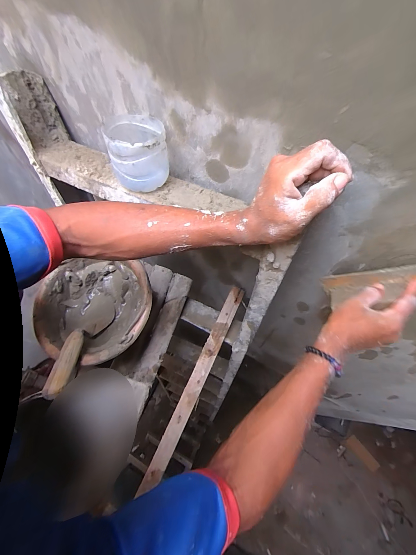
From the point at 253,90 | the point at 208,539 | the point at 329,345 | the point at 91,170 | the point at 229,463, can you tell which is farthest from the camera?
the point at 91,170

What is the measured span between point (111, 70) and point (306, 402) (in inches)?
20.31

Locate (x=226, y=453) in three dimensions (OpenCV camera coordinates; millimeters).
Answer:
(23, 227, 313)

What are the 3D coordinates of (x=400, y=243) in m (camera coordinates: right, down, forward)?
(0.269, -0.047, 0.339)

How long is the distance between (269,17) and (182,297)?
0.567m

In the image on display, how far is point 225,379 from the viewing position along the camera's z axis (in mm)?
1001

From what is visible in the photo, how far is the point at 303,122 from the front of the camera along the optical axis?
272mm

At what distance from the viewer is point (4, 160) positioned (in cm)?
62.6

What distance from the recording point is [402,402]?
85.6cm

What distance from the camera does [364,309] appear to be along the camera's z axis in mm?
341

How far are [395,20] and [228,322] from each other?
0.590 m

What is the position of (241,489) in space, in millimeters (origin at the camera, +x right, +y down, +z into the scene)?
(37, 235, 270)

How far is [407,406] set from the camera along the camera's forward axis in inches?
33.80

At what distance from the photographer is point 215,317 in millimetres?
726

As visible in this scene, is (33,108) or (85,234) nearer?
(85,234)

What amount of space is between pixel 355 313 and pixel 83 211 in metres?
0.387

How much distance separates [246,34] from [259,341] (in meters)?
1.063

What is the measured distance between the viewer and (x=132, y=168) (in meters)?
0.351

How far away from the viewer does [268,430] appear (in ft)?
0.995

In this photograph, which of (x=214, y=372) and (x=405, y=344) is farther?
(x=214, y=372)

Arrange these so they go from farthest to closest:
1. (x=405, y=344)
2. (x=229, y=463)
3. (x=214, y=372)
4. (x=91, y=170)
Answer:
(x=214, y=372), (x=405, y=344), (x=91, y=170), (x=229, y=463)

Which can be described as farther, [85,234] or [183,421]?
[183,421]

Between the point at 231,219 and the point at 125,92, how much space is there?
0.260 meters
